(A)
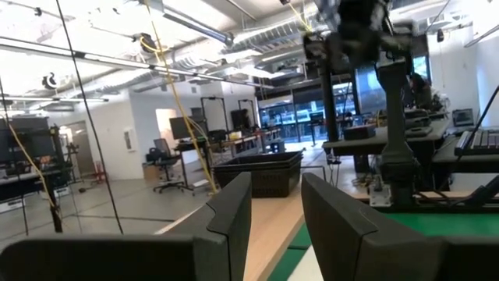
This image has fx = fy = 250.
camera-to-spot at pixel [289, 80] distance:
17.2 feet.
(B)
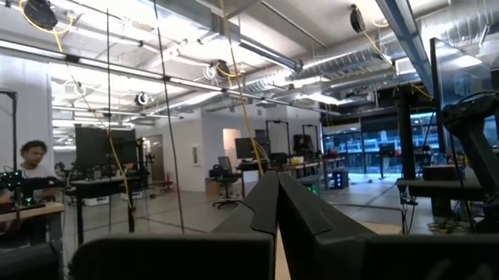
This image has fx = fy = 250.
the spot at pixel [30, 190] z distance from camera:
6.9 feet.
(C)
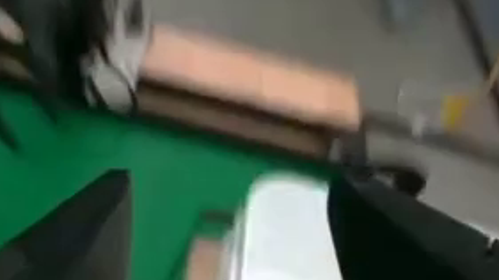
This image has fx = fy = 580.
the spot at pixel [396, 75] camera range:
7.4 feet.
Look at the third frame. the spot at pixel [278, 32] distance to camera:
7.2 feet.
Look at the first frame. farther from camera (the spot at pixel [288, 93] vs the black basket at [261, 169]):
The spot at pixel [288, 93].
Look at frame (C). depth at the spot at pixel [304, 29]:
7.5 feet.
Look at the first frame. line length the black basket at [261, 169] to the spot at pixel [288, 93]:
16.3 feet.
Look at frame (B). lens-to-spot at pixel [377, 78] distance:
14.8 feet.
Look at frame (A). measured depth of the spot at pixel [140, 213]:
11.7 feet.
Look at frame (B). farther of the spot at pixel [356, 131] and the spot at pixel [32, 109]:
The spot at pixel [356, 131].
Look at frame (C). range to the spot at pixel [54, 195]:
1.8 feet.
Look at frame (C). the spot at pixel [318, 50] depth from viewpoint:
7.3 feet.
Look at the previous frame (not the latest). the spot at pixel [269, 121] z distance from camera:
17.3 feet.
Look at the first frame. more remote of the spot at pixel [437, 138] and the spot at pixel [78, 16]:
The spot at pixel [78, 16].
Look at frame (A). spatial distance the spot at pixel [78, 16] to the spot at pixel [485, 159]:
12.9 feet.
